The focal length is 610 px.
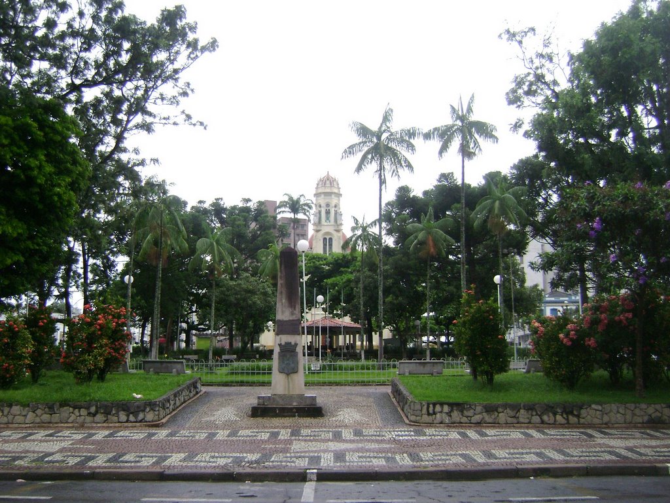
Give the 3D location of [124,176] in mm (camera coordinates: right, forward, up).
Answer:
(-8243, 24047, 2936)

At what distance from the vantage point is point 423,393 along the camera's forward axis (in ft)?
54.3

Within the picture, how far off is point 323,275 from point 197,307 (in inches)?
606

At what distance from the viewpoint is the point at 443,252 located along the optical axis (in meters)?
41.2

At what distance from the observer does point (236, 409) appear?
56.9 feet

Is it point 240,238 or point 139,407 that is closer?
point 139,407

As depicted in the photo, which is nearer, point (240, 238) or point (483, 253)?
point (483, 253)

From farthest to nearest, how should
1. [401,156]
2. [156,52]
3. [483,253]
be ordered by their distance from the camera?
[483,253] > [401,156] > [156,52]

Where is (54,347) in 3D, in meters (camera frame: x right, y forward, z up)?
(-8.64, 18.92, -2.96)

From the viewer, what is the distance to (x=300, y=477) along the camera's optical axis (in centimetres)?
1001

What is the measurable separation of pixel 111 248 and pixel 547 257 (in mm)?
30341

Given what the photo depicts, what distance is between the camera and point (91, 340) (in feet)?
56.6

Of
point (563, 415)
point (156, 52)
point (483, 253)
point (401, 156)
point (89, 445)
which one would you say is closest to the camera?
point (89, 445)

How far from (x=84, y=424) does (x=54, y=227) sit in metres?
7.73

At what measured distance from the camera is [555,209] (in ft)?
55.0

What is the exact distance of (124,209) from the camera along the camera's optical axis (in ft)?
94.7

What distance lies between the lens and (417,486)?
9453mm

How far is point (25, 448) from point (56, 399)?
3.32 metres

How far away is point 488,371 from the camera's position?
17.1 metres

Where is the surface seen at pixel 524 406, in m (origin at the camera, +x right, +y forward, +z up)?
(4.63, 15.02, -3.79)

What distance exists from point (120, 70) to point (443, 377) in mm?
15703

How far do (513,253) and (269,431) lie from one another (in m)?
34.9
